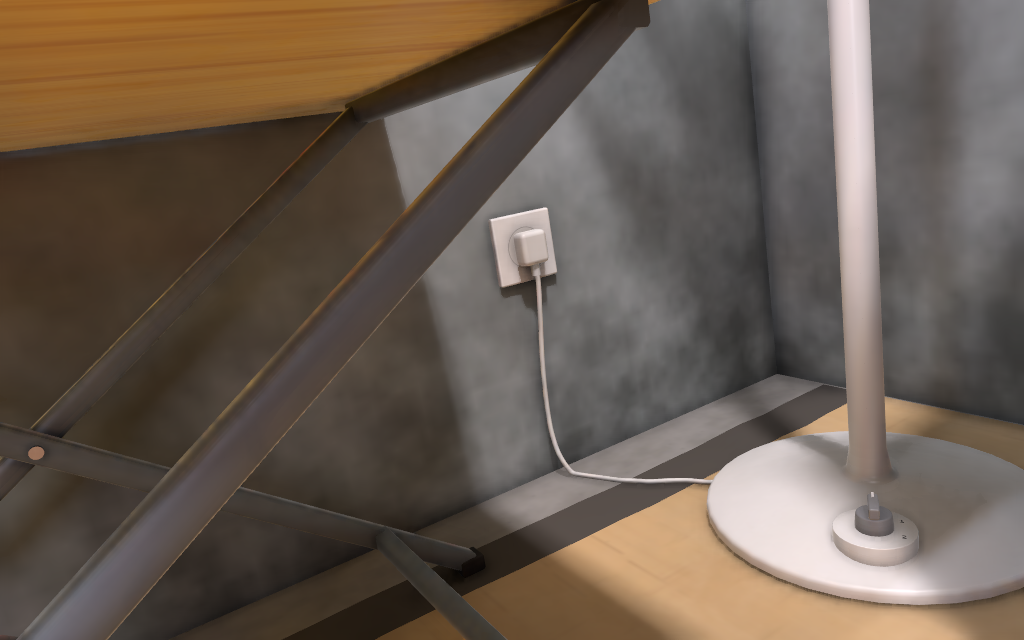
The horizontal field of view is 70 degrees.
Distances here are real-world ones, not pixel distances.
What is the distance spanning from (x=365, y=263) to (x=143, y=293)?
476 millimetres

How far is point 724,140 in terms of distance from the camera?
1056mm

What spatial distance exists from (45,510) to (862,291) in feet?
2.560

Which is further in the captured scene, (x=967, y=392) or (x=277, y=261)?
(x=967, y=392)

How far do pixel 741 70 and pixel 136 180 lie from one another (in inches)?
32.27

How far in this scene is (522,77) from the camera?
87.0cm

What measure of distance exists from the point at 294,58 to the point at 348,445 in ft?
1.631

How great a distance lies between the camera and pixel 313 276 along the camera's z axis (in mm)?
764

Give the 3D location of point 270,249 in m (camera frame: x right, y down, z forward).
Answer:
(-0.246, -0.072, 0.738)

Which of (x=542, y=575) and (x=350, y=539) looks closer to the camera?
(x=350, y=539)

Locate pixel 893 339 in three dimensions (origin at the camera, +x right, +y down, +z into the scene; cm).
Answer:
(51.9, 2.7, 98.7)

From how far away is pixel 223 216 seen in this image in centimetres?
71.2

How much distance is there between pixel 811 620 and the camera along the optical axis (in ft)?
1.974

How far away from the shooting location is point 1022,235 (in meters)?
0.821

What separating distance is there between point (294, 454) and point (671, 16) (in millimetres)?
741

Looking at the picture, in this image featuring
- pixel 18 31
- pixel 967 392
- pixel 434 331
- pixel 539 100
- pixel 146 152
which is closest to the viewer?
pixel 18 31

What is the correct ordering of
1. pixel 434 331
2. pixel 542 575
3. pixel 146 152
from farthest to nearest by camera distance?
pixel 434 331 > pixel 542 575 > pixel 146 152

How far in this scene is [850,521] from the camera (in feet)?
2.190

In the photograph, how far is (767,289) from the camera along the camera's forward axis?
3.740 feet

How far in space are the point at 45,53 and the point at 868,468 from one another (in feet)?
2.419

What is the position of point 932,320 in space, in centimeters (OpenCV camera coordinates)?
(54.2, 0.1, 93.4)

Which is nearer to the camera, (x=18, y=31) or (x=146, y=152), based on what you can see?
(x=18, y=31)

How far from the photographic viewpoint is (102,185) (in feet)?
2.151
